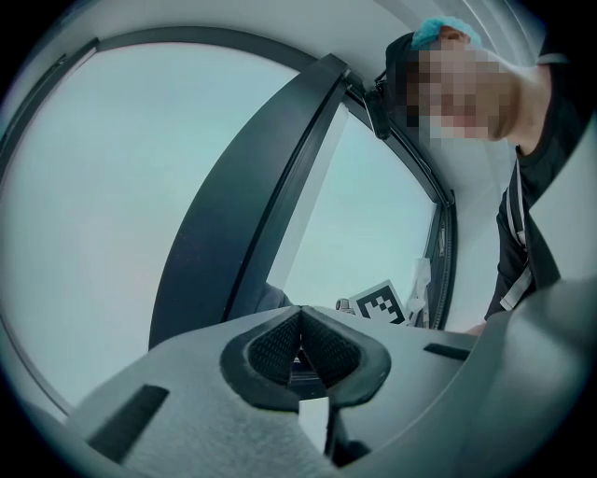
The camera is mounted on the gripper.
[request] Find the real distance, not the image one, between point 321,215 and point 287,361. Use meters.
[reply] I'd say 0.364 m.
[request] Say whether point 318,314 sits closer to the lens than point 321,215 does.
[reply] Yes
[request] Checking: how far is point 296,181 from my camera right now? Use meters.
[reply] Close to 0.201 m.
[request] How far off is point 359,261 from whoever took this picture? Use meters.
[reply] Approximately 0.455 m.
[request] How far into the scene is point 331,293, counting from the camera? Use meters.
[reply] Approximately 0.427 m.
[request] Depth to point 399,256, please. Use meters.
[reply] Roughly 0.523 m from the viewpoint.
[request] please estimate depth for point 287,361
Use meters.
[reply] It's roughly 0.084 m from the lens.
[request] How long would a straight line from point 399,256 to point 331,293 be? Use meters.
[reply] Best guess: 0.355 m.
